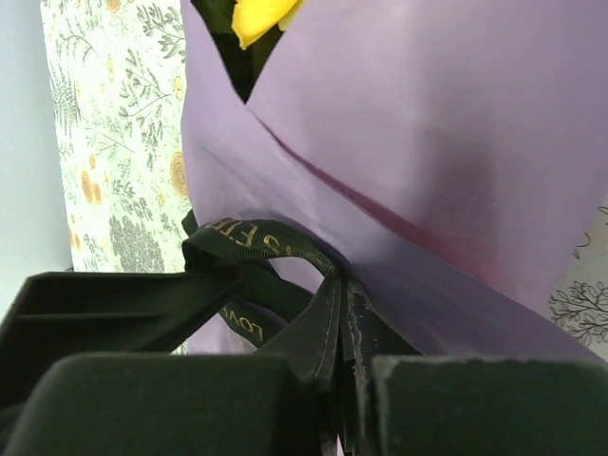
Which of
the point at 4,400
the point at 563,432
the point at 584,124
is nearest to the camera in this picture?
the point at 563,432

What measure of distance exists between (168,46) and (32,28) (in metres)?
0.396

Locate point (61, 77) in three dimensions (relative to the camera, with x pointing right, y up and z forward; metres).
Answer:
(-0.299, 0.187, 0.541)

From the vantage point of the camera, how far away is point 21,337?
0.149 m

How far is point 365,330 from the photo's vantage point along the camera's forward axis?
0.296ft

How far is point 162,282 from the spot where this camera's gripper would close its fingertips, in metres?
0.081

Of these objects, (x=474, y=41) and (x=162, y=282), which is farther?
(x=162, y=282)

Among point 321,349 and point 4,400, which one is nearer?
point 321,349

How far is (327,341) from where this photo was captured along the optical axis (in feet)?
0.277

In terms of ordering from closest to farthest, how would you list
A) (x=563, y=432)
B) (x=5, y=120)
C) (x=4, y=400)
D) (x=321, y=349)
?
1. (x=563, y=432)
2. (x=321, y=349)
3. (x=4, y=400)
4. (x=5, y=120)

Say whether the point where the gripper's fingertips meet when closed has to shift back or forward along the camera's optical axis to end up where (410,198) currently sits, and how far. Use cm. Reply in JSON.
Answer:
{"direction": "back", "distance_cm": 2.0}

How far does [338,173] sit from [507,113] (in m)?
0.053

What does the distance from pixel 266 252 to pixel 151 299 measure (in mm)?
57

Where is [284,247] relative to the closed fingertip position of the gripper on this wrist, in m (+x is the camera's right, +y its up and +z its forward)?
(-0.021, 0.013, 0.001)

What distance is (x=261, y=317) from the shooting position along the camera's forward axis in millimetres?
190

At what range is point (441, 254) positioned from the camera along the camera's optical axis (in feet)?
0.435

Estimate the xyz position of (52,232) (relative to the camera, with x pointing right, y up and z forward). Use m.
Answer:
(-0.416, -0.008, 0.725)

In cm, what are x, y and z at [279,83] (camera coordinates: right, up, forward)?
(-0.7, 4.3, 12.5)

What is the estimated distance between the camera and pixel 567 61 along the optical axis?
0.100m

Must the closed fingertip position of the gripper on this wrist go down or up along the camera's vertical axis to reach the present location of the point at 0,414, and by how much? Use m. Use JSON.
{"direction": "down", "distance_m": 0.035}

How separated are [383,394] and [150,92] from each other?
372mm

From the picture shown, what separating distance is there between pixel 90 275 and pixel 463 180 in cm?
15.0

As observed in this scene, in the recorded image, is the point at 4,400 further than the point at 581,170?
Yes

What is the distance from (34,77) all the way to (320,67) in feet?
2.108

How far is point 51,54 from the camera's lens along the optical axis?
21.74 inches

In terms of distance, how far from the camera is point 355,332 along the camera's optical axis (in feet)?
0.292

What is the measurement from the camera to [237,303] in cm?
19.8
